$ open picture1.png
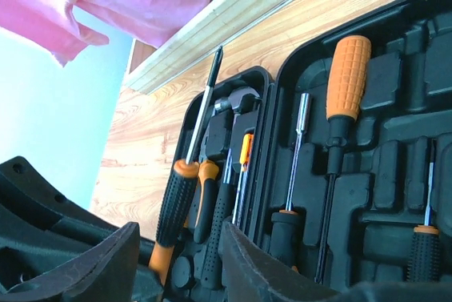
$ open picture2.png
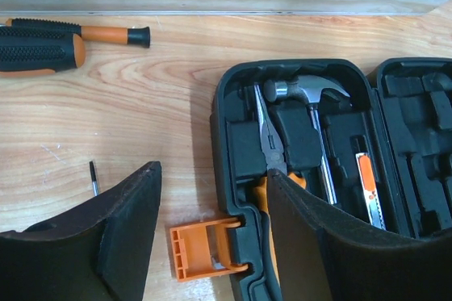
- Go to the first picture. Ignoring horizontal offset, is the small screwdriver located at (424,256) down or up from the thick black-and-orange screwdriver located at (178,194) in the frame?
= down
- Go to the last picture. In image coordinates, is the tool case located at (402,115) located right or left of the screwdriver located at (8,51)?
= right
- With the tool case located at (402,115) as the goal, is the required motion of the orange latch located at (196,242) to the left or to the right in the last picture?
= right
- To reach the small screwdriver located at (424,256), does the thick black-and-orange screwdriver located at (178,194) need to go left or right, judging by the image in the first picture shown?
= right
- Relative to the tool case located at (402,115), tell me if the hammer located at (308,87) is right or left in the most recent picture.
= left
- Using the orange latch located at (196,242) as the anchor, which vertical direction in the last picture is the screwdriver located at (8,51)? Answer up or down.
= up
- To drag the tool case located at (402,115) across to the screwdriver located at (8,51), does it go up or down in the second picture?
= up
